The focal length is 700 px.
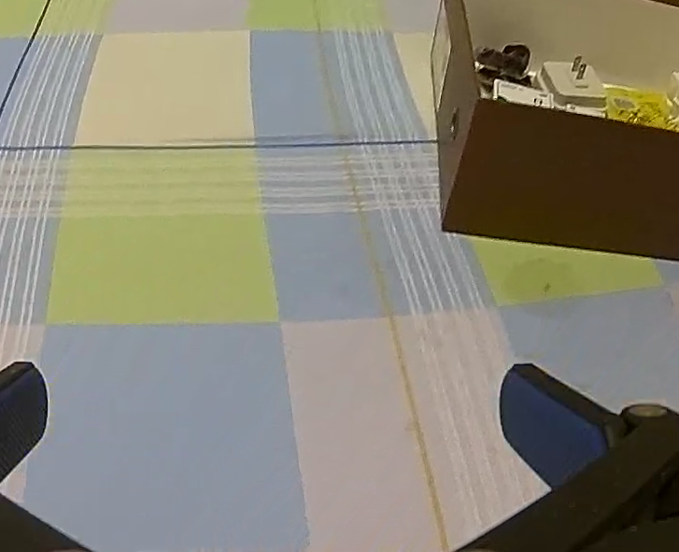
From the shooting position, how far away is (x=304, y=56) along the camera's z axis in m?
0.64

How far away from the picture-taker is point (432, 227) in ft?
1.69

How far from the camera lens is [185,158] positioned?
53.1 centimetres

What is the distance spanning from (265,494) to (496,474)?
132 mm

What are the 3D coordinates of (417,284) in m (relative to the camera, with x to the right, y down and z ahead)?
(0.054, 0.006, 0.477)

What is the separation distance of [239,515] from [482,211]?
0.888ft

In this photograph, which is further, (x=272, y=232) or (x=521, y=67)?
(x=521, y=67)

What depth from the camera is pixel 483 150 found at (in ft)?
1.48

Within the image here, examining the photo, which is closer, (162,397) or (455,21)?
(162,397)

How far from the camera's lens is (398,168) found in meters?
0.56

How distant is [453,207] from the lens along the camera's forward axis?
0.49 meters

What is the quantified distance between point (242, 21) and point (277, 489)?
491mm

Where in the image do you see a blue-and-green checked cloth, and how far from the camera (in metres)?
(154, 261), 0.460 metres

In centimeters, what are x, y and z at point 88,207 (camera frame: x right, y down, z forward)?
(-18.2, -4.8, 48.3)

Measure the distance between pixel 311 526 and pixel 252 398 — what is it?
86 millimetres

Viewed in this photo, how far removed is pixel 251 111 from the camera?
579 mm

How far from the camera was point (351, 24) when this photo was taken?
691mm
